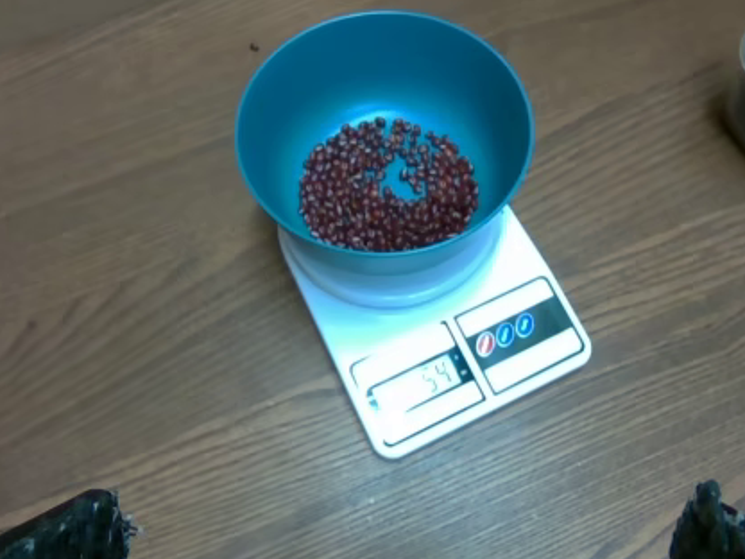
What does the blue bowl measure across? Round it.

16 centimetres

The white scale is how far from the camera? Round it.

37 centimetres

